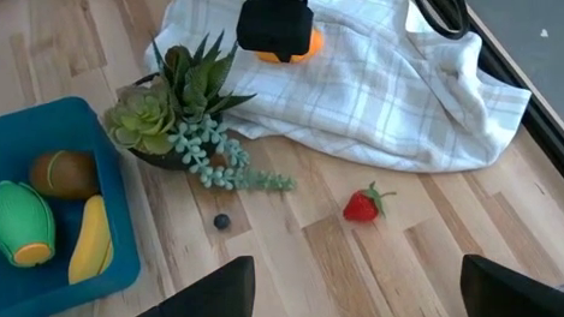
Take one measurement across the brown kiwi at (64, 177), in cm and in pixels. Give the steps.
Actual span ≈ 4.5 cm
Edge pixels: (64, 150), (64, 198)
Span in pixels = 198 - 150 = 48 px
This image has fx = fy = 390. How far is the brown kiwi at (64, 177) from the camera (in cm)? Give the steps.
Distance = focal length × actual span / span in pixels = 390 × 4.5 / 48 = 36.6 cm
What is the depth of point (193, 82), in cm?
33.8
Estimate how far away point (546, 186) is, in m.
0.41
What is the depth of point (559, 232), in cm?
39.0
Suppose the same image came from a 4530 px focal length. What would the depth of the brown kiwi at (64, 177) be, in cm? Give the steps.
Distance = focal length × actual span / span in pixels = 4530 × 4.5 / 48 = 424.7 cm
